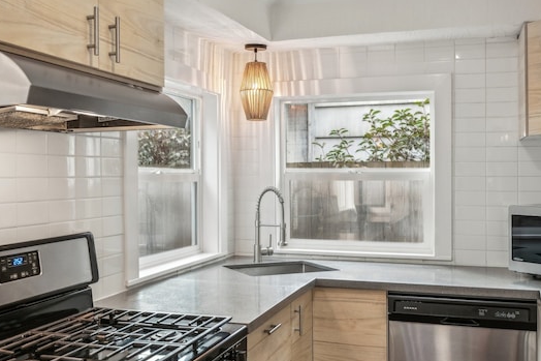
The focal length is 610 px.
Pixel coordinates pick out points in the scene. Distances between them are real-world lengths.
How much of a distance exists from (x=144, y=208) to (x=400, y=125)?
1.62 meters

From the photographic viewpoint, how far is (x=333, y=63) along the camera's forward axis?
3694mm

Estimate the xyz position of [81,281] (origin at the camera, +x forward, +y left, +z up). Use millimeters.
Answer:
(2241, 696, -372)

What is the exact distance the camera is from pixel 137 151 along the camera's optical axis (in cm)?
280

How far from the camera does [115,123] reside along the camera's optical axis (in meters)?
2.17

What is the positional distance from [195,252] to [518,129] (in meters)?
1.94

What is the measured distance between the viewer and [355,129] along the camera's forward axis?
3.77 meters

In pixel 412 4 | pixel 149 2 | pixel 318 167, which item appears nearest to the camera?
pixel 149 2

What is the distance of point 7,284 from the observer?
6.21 feet

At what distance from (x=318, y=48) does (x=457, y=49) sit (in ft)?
2.63

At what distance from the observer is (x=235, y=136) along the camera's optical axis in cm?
389

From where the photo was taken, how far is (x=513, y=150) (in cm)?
339

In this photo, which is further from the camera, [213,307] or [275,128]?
[275,128]

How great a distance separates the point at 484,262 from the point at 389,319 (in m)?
0.81

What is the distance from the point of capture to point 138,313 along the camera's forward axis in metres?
2.16

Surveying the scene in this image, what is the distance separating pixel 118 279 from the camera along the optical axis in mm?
2627

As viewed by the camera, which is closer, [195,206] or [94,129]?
[94,129]

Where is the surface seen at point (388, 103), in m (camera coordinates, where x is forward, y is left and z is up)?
(3.70, -0.71, 0.46)

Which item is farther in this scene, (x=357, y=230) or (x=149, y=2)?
(x=357, y=230)

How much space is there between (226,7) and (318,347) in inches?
67.5

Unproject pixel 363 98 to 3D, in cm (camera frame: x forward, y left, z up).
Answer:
(373, -57, 49)

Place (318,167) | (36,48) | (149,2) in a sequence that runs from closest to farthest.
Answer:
(36,48)
(149,2)
(318,167)

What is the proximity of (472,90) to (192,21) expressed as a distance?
1.60 meters
